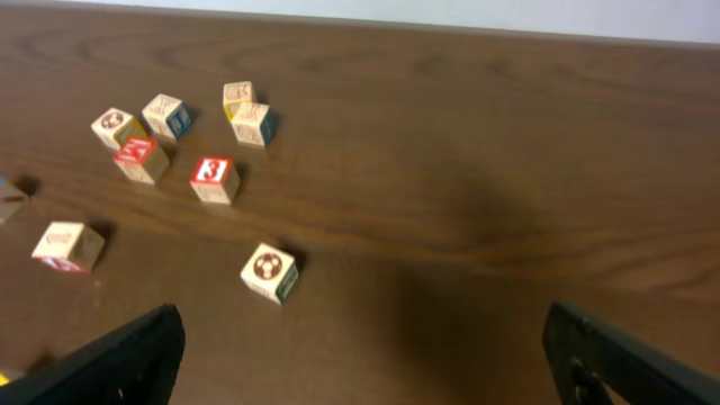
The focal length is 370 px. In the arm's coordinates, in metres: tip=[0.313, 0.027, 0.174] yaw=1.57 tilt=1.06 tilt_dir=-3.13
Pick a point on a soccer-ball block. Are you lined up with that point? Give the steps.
Soccer-ball block: at (268, 275)
Going straight down, the gripper lands: below the picture
Offset right in the picture ~ -0.068 m
Offset up in the picture ~ 0.085 m
Picture right, in the arm's axes = (cos(yaw), sin(yaw)) = (cos(1.57), sin(1.57)) = (0.001, 1.000)
Picture up, in the arm's axes = (-sin(yaw), cos(yaw)) = (-1.000, 0.001)
Move = offset right * picture right + offset up * picture up = -0.068 * (0.001, 1.000) + 0.085 * (-1.000, 0.001) = (-0.085, -0.068) m
Goal = tip + move = (0.313, 0.027) + (-0.085, -0.068) = (0.228, -0.041) m
Length of the move = sqrt((-0.085)**2 + (-0.068)**2) = 0.109 m
Lined up (within 0.02 m)? 0.109 >= 0.02, so no
